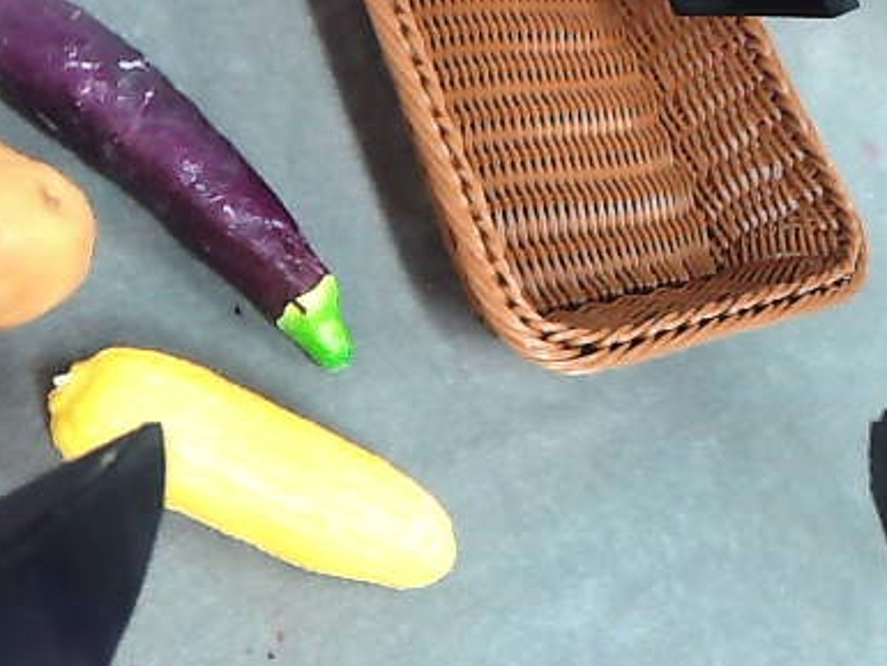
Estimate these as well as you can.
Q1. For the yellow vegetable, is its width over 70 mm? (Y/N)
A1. N

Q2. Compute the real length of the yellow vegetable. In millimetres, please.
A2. 136

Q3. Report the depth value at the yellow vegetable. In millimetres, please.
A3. 309

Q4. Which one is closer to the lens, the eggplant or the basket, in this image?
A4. eggplant

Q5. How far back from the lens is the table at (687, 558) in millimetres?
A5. 414

